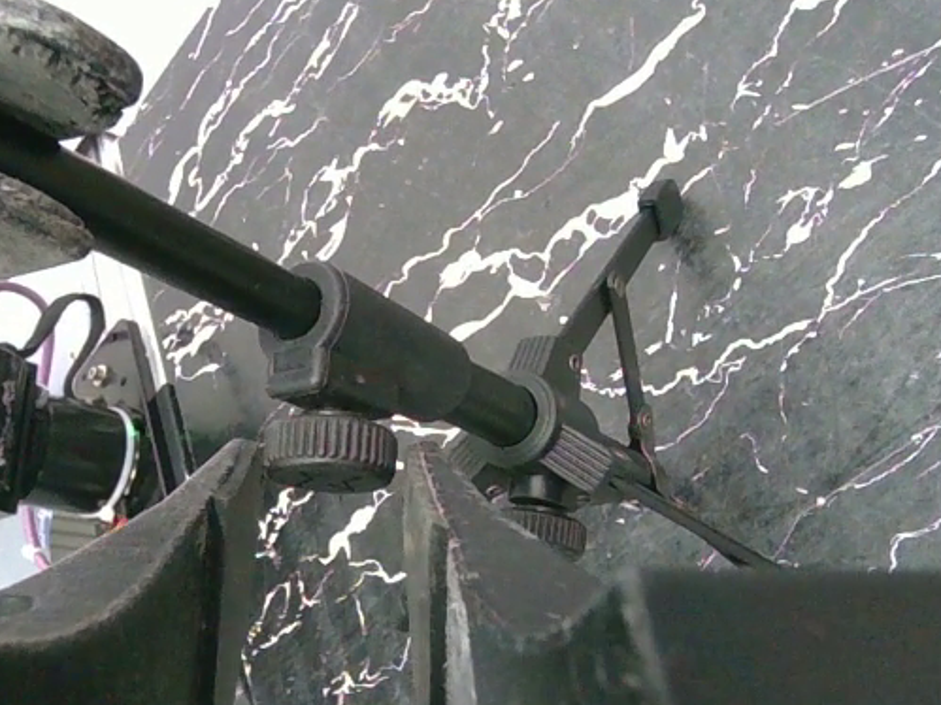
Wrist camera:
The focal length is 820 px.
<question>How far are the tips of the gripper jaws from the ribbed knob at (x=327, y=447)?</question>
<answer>0.7 in</answer>
